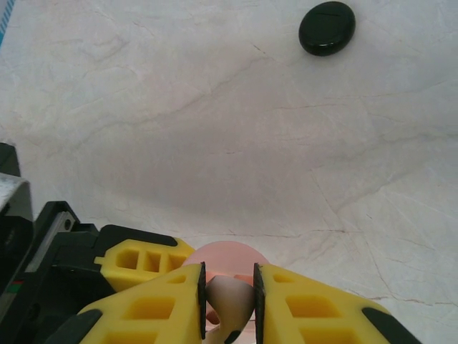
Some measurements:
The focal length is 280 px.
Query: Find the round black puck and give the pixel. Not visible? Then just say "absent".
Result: (327,27)
